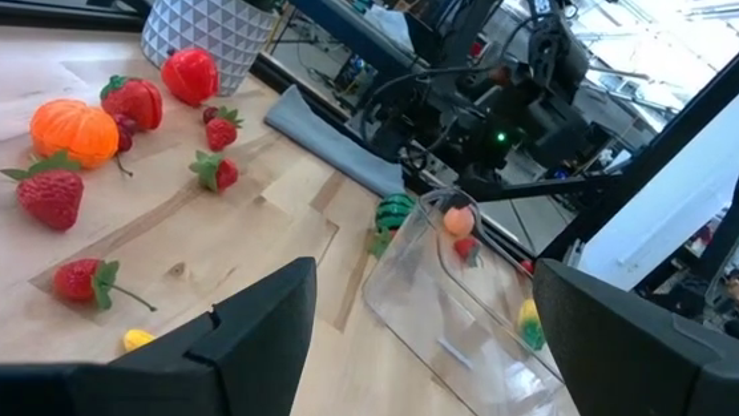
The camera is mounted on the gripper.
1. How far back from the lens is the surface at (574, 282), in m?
0.087 m
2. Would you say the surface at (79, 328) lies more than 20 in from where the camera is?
no
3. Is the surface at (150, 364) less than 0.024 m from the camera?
no
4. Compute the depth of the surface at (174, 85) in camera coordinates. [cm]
41.1 cm
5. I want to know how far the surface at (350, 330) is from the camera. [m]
0.297 m
